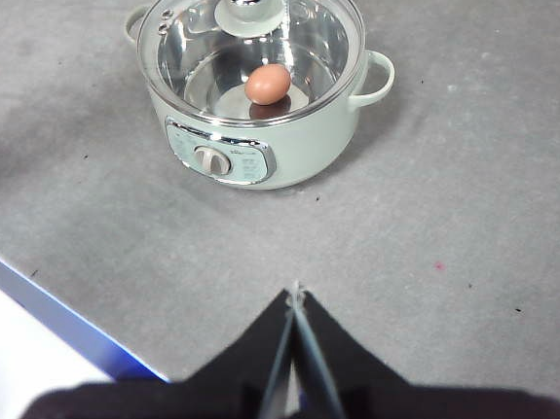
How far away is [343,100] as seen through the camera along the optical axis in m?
0.44

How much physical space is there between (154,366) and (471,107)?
499 mm

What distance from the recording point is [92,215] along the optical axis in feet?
1.74

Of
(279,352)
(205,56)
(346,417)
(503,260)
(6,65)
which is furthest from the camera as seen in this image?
(6,65)

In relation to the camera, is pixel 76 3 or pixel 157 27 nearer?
pixel 157 27

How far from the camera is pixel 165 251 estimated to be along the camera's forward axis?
504mm

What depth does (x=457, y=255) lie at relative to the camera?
483 mm

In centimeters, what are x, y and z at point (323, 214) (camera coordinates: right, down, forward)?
(5.2, 0.6, 51.7)

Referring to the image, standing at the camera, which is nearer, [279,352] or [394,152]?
[279,352]

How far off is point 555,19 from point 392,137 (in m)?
0.34

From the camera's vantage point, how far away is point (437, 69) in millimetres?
612

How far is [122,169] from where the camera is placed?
55.8 centimetres

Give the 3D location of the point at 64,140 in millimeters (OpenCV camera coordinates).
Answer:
(-277, -89, 583)

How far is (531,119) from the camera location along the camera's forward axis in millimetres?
563

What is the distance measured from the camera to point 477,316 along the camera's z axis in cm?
45.1

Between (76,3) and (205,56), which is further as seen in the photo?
(76,3)

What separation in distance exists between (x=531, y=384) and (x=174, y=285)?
37.6 centimetres

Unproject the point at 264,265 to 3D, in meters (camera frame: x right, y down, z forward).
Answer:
(-0.017, 0.063, 0.490)

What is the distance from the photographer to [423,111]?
1.900 feet

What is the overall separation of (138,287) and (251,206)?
0.15 metres

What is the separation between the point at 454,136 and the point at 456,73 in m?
0.11

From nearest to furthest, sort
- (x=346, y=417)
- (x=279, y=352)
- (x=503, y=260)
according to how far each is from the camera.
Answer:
(x=346, y=417)
(x=279, y=352)
(x=503, y=260)

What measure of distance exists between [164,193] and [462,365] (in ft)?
1.25
